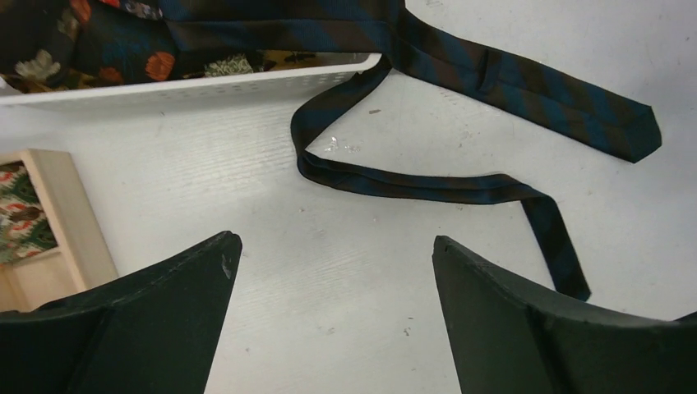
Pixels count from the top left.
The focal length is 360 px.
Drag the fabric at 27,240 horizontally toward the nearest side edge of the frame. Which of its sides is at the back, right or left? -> right
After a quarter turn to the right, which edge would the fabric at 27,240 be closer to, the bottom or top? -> top
